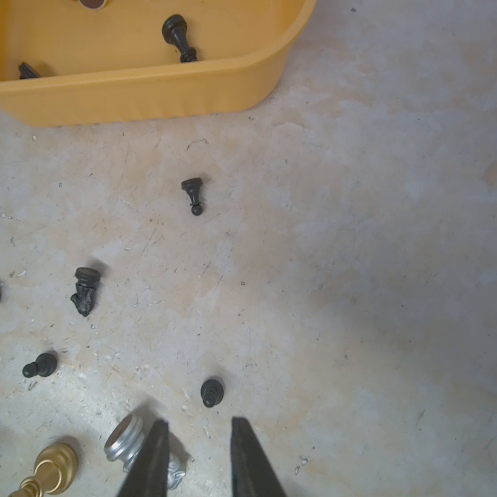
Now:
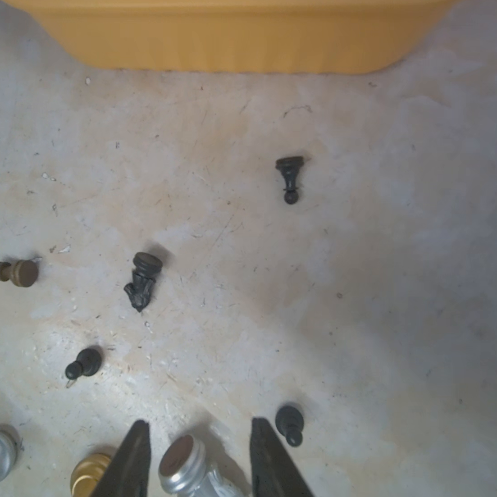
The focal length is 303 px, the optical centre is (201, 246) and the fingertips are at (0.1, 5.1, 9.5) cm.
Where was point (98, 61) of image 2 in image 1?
[40, 123]
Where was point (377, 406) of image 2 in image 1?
[281, 370]
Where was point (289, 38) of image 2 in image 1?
[178, 94]
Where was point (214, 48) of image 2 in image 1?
[124, 106]
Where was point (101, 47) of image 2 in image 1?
[38, 113]
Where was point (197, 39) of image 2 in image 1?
[111, 101]
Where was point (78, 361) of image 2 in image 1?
[35, 362]
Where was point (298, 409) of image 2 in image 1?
[219, 381]
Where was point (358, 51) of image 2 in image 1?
[227, 97]
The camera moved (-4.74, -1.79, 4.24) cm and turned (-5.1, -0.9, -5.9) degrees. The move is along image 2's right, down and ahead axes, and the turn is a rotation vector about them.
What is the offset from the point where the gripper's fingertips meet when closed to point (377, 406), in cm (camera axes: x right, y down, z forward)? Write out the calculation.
In image 1: (281, 370)
Lens distortion: small
Without the rotation = (281, 370) rotated by (5.1, 0.9, 5.9) degrees = (272, 347)
Shift in x = 272 - 377 = -105 px
Pixels from centre = 272 - 201 = 71 px
Depth = (focal length × move right - pixels from centre × move ahead) / shift = (303 × (-4.74) - 71 × 4.24) / (-105) = (-1436.22 - 301.04) / (-105) = -1737.26 / (-105) = 16.5 cm
Right of the camera ≈ 9.6 cm
Down from the camera ≈ 8.1 cm
Offset = (right, down, depth) - fingertips = (9.6, 8.1, 16.5) - (0.1, 5.1, 9.5) = (9.5, 3.0, 7.0) cm
If I closed now, would that point be between the fingertips? no
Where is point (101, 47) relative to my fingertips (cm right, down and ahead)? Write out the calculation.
In image 1: (38, 113)
Lens distortion: small
Without the rotation = (38, 113) rotated by (5.1, 0.9, 5.9) degrees = (53, 64)
Shift in x = 53 - 101 = -48 px
Pixels from centre = 53 - 201 = -148 px
Depth = (focal length × move right - pixels from centre × move ahead) / shift = (303 × (-4.74) - (-148) × 4.24) / (-48) = (-1436.22 - (-627.52)) / (-48) = -808.7 / (-48) = 16.8 cm
Right of the camera ≈ -5.6 cm
Down from the camera ≈ -10.3 cm
Offset = (right, down, depth) - fingertips = (-5.6, -10.3, 16.8) - (0.1, 5.1, 9.5) = (-5.7, -15.4, 7.3) cm
If I closed now, would that point be between the fingertips? no
